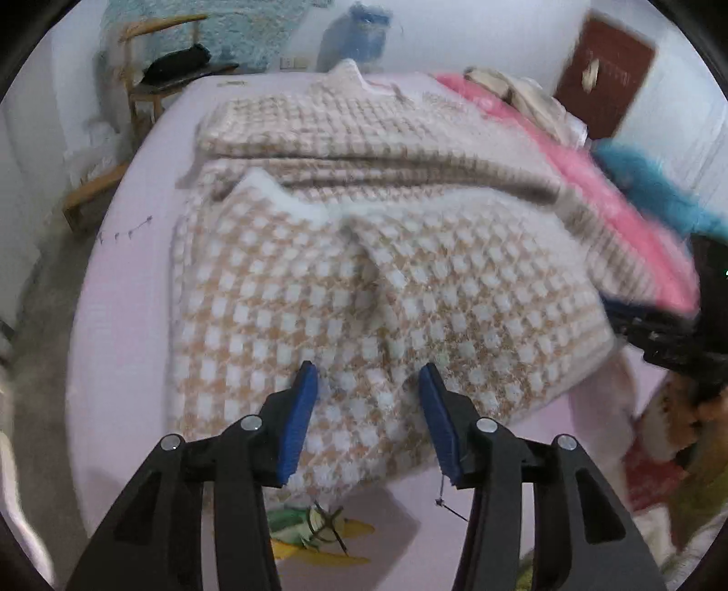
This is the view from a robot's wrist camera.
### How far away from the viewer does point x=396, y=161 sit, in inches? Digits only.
7.9

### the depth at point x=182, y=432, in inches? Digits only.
3.7

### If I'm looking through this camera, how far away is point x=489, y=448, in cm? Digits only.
6.5

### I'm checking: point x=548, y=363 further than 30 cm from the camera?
No

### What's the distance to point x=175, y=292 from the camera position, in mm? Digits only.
131

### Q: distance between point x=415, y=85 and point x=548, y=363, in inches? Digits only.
24.1

